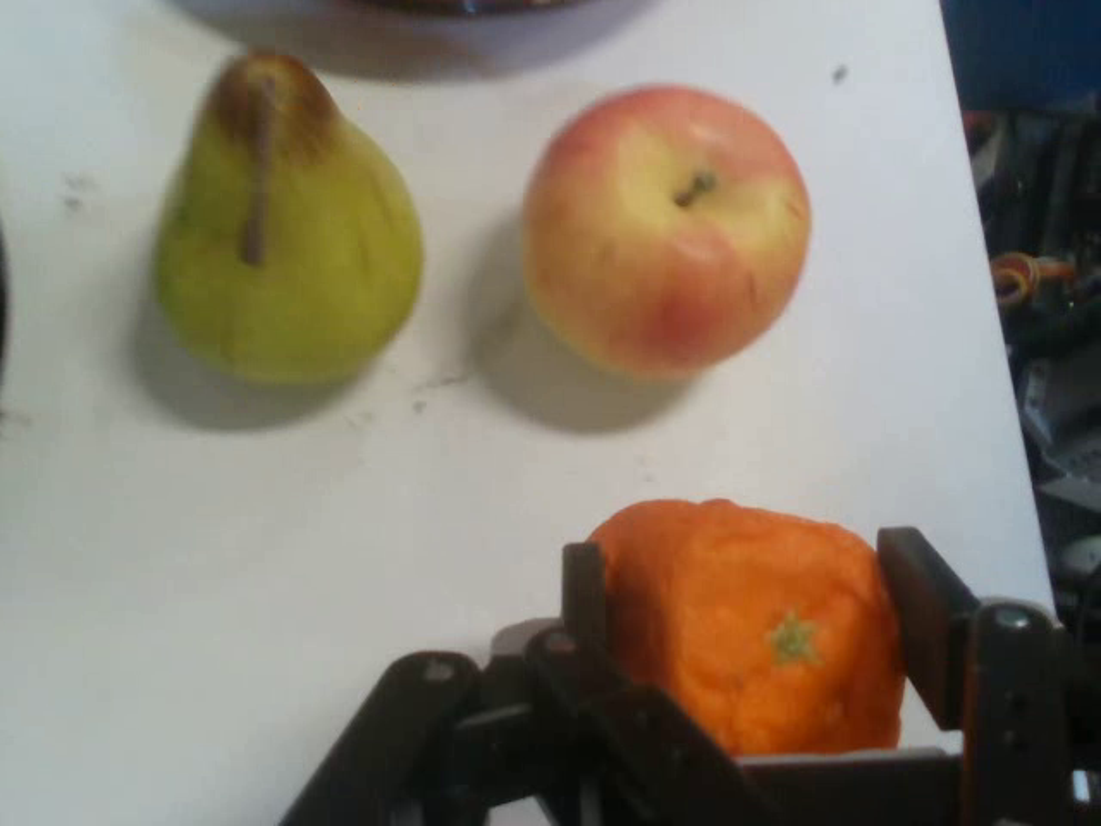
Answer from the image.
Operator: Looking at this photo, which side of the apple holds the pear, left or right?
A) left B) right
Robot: A
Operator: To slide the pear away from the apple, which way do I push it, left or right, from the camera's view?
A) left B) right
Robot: A
